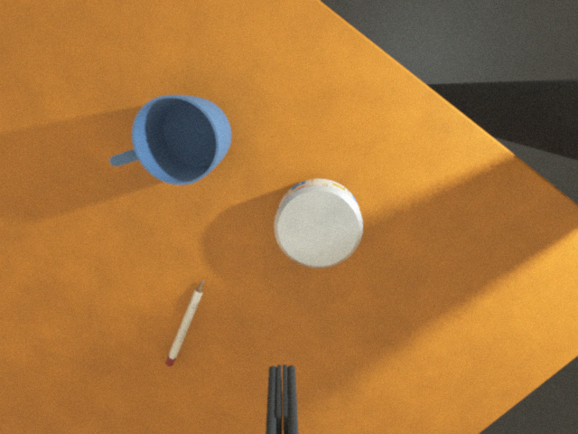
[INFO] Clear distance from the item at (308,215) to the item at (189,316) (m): 0.104
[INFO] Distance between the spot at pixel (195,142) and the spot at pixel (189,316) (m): 0.200
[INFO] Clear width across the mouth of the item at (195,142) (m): 0.070
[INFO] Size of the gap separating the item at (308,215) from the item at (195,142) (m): 0.068
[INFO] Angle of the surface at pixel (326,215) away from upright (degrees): 90
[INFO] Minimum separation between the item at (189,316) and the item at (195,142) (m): 0.125
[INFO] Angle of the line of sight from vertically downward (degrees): 20
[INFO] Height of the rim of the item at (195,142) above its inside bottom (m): 0.057
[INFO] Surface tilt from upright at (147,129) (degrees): 2
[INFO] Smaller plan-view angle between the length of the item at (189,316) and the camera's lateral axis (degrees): 66
